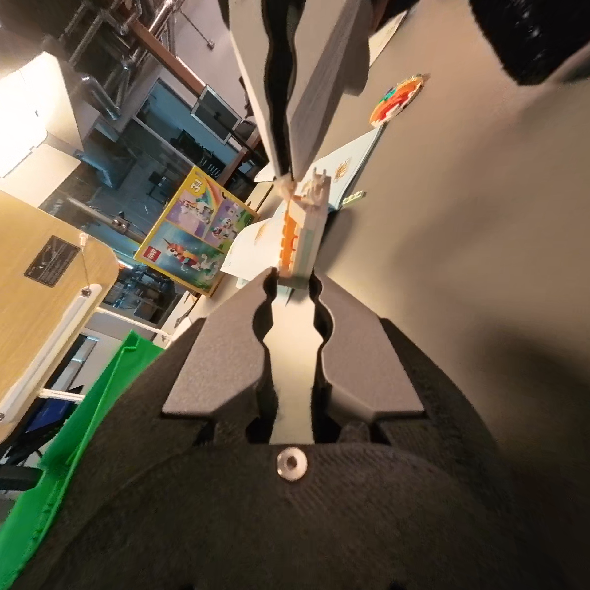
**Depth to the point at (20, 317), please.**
0.355 meters.

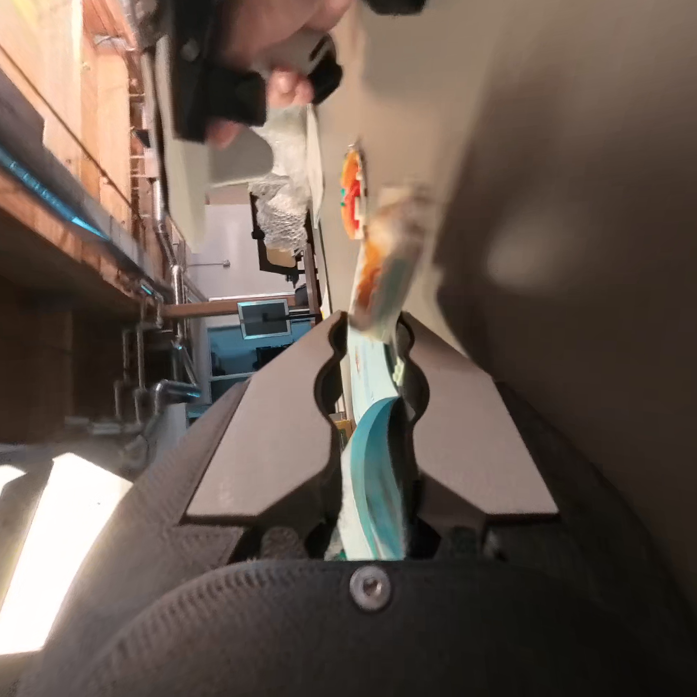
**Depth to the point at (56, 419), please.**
3.572 meters.

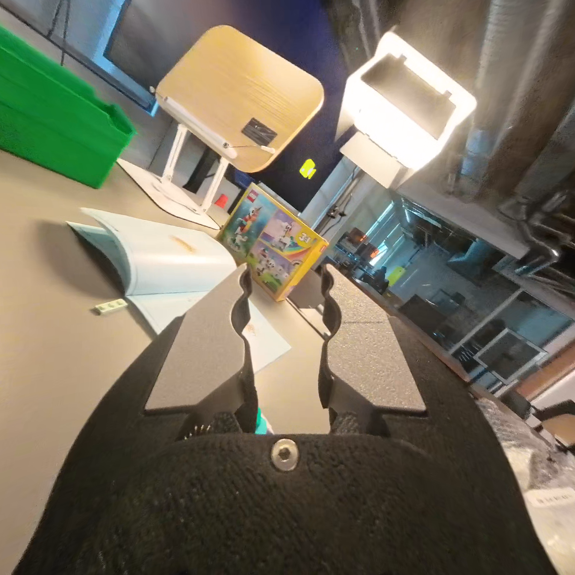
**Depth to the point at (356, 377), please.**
0.070 meters.

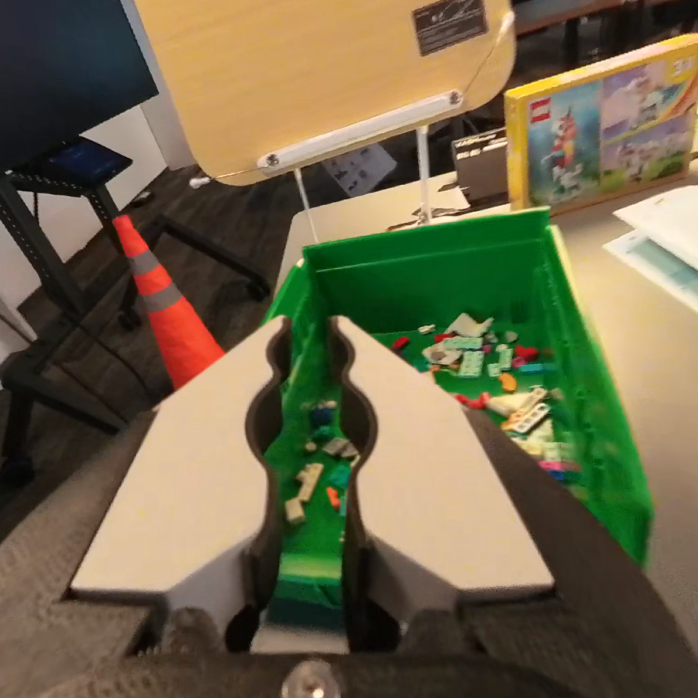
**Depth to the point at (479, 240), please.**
0.416 meters.

